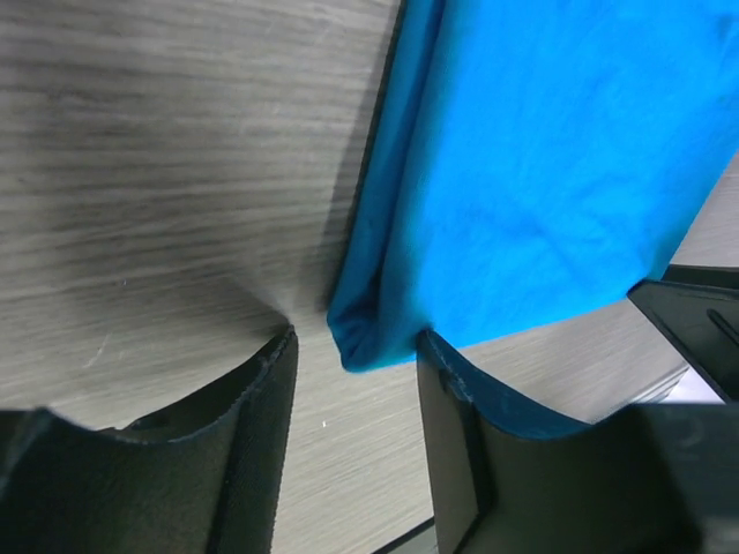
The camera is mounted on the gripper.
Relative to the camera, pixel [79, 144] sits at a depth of 0.09 m.
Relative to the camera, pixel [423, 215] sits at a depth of 0.13 m.
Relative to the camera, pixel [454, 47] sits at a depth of 0.11 m.
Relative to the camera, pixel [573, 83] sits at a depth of 0.14 m.
